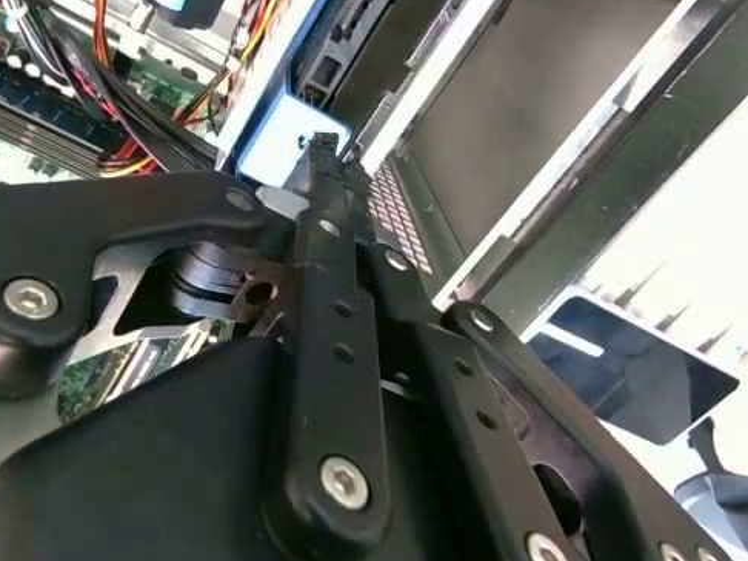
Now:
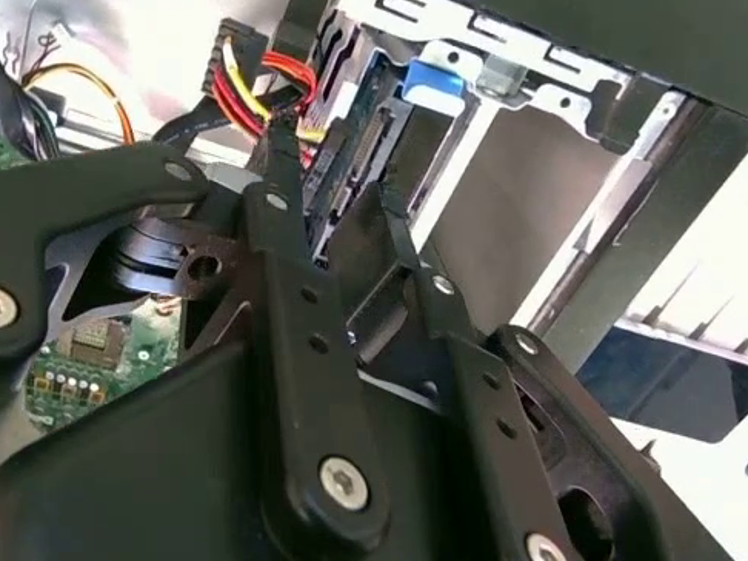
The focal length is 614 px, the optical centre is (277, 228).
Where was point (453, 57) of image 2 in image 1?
out of view
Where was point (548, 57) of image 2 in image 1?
out of view
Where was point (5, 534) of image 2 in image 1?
on the gripper
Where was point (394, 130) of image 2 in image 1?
out of view
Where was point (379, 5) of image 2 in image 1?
out of view
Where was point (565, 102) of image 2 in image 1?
out of view
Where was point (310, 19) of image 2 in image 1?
out of view
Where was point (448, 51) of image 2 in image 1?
out of view
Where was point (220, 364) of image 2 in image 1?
on the gripper
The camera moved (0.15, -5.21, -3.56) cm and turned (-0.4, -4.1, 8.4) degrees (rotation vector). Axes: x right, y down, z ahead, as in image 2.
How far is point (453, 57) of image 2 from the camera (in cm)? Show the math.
Same point in image 1: out of view, so can't triangulate
Depth ≈ 16.4 cm
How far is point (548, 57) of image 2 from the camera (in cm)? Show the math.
Same point in image 1: out of view, so can't triangulate
Depth ≈ 15.4 cm
